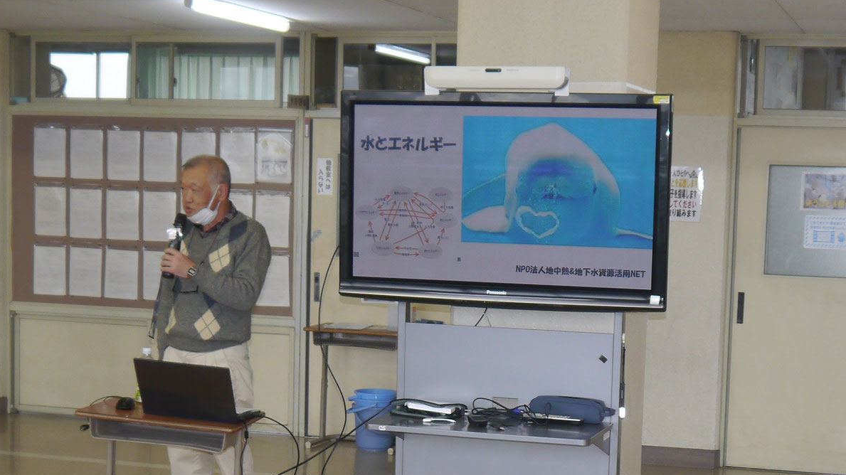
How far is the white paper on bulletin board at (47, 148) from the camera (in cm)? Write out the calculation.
Edges: (49, 126), (49, 177)
Real size ≈ 33.2 cm
Size in pixels = 177 - 126 = 51 px
Focal length ≈ 1230 px
Distance = focal length · real size / size in pixels = 1230 · 33.2 / 51 = 800.7 cm
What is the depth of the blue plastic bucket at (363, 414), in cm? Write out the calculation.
Edges: (372, 388), (372, 451)
Real size ≈ 37.2 cm
Size in pixels = 451 - 388 = 63 px
Distance = focal length · real size / size in pixels = 1230 · 37.2 / 63 = 726.3 cm
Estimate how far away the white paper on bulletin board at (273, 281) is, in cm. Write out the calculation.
Edges: (273, 255), (273, 306)
Real size ≈ 32.3 cm
Size in pixels = 306 - 255 = 51 px
Distance = focal length · real size / size in pixels = 1230 · 32.3 / 51 = 779.0 cm
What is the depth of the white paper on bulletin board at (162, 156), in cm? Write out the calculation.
Edges: (160, 131), (159, 181)
Real size ≈ 31.6 cm
Size in pixels = √((160 - 159)² + (181 - 131)²) = 50 px
Distance = focal length · real size / size in pixels = 1230 · 31.6 / 50 = 777.4 cm
